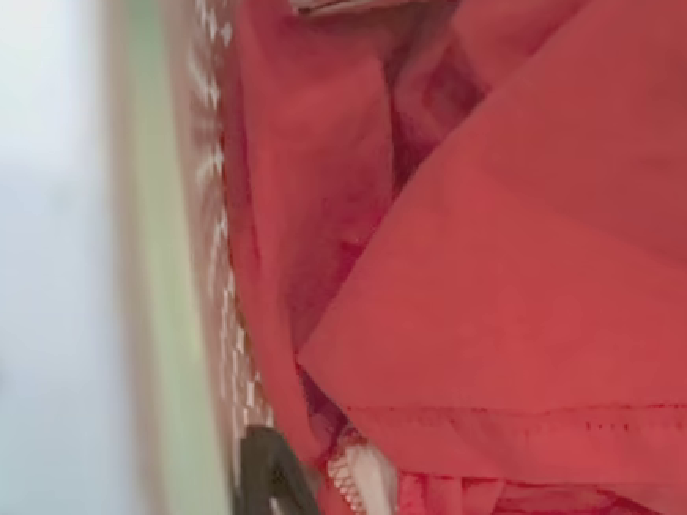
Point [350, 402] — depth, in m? 0.14 meters
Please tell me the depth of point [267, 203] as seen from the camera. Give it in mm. 149 millimeters
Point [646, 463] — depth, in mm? 145 millimeters
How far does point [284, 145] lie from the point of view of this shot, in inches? 6 inches
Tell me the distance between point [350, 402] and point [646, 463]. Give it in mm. 55 millimeters
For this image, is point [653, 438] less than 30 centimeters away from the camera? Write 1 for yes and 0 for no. 1
